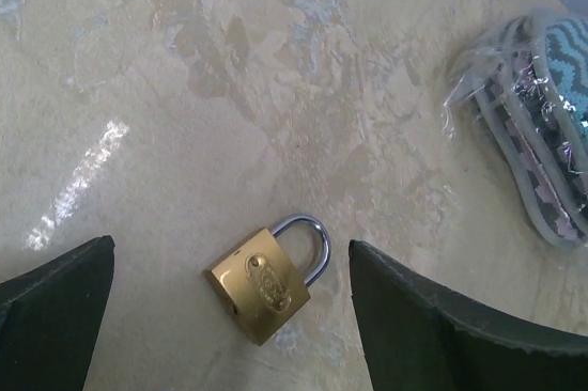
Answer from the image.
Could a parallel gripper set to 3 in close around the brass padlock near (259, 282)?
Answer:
yes
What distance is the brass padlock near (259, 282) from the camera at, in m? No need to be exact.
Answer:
around 0.17 m
